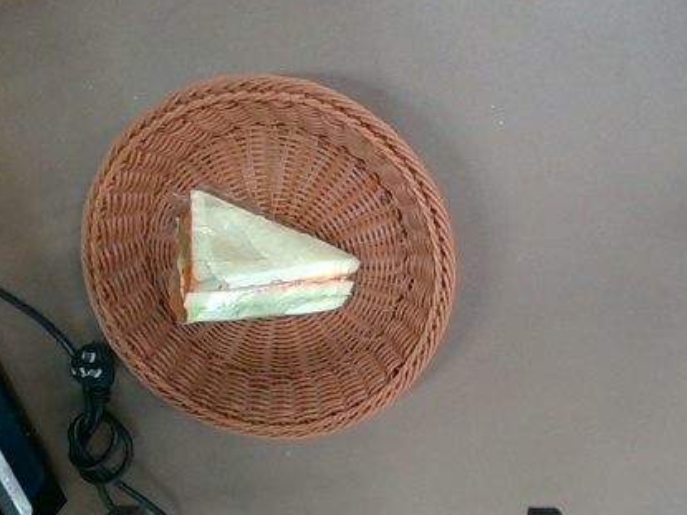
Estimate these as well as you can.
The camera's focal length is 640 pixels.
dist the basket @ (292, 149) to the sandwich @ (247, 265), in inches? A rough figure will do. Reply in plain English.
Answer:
distance from the basket @ (292, 149) to the sandwich @ (247, 265) is roughly 4 inches
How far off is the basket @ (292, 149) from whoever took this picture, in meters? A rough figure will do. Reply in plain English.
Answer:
In this image, the depth of the basket @ (292, 149) is roughly 0.50 meters.
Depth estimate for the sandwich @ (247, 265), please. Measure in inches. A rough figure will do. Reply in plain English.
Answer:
Seen from the camera, the sandwich @ (247, 265) lies at a depth of 18 inches.
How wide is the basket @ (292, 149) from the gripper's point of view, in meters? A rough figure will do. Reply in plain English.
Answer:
Measured across, the basket @ (292, 149) comes to 0.29 meters.
